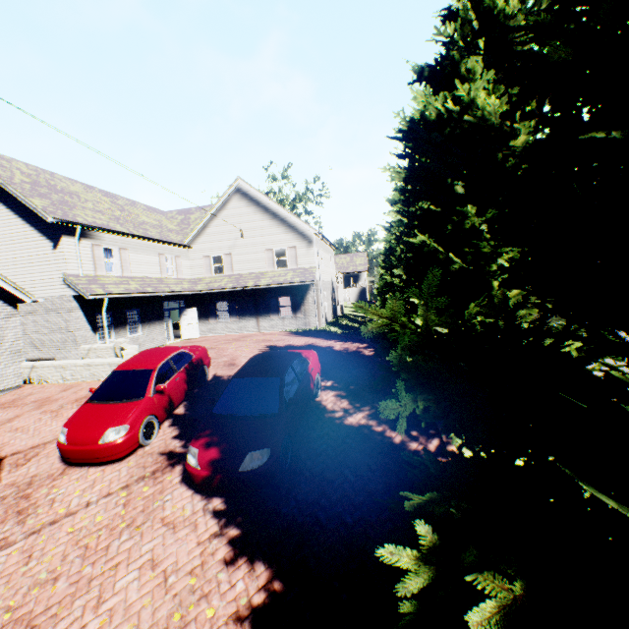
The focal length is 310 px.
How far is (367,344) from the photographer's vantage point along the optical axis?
47.0ft

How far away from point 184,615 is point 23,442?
7.41 m

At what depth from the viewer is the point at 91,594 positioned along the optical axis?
14.6ft

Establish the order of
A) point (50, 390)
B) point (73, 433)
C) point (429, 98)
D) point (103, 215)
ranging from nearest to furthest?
point (429, 98)
point (73, 433)
point (50, 390)
point (103, 215)

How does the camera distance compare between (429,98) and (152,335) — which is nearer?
(429,98)

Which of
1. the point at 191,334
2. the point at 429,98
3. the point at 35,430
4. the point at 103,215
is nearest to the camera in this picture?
the point at 429,98

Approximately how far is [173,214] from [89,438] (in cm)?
2629

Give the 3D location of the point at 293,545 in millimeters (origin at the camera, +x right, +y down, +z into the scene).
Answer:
(-325, 3562, 4840)

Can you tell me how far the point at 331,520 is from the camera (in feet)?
17.1

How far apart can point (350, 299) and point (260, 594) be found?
64849 millimetres

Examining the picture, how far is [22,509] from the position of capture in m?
6.21

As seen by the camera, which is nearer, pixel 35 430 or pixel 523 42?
pixel 523 42

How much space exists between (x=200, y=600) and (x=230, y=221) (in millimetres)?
22565

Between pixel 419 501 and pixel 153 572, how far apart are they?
15.6 ft

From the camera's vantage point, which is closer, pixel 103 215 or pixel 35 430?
pixel 35 430

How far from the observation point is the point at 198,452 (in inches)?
237

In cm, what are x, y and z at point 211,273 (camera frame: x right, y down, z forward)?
(-787, -313, 2411)

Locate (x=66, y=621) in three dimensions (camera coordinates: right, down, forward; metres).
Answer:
(-3.28, 4.06, 4.15)

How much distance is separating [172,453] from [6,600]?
320 cm

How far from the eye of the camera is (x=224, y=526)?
532 centimetres

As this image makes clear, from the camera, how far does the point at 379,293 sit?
1826 inches

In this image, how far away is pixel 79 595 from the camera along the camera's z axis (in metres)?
4.47

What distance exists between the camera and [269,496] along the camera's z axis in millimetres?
5836
